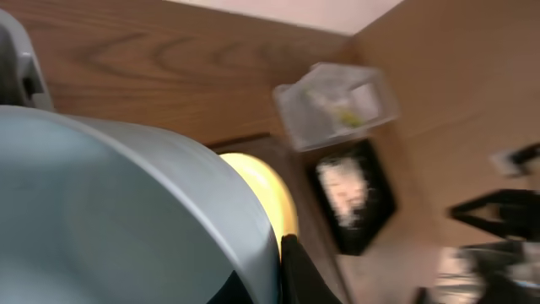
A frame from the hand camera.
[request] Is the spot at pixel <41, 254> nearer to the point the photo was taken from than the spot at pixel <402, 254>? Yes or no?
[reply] yes
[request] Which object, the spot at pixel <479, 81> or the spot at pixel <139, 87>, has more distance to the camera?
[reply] spot at pixel <479, 81>
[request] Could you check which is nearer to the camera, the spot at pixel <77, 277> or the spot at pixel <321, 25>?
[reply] spot at pixel <77, 277>
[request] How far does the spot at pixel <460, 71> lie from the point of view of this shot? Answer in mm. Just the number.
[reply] 817
